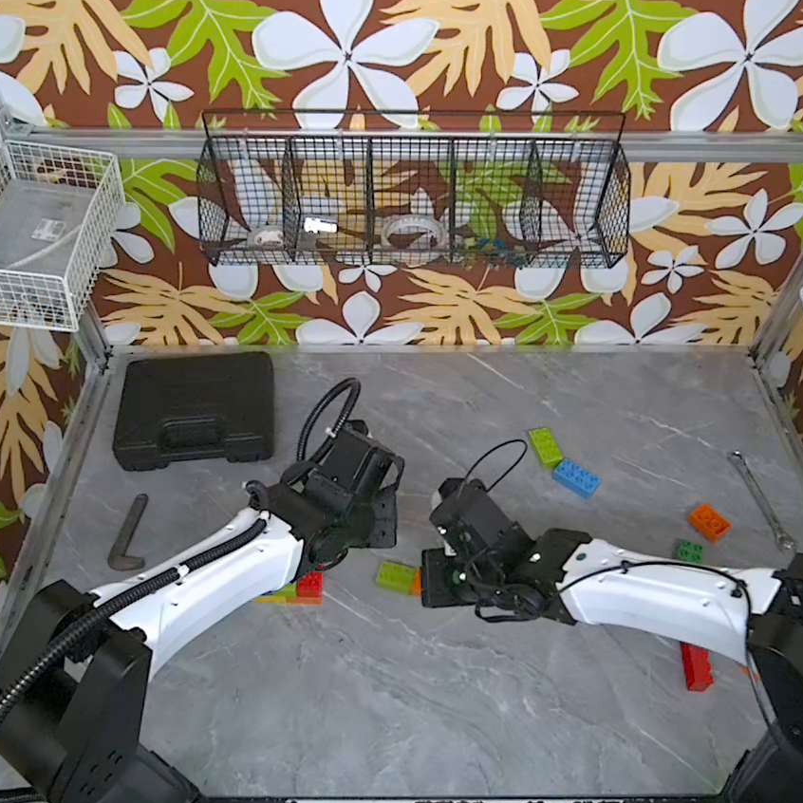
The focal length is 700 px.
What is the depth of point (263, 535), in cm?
58.3
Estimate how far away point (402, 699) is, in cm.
85.9
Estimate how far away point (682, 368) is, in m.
1.213
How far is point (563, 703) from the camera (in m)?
0.856
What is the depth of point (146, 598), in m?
0.490
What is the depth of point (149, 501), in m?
1.040
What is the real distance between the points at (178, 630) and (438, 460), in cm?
64.2
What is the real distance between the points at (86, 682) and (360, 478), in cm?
31.6
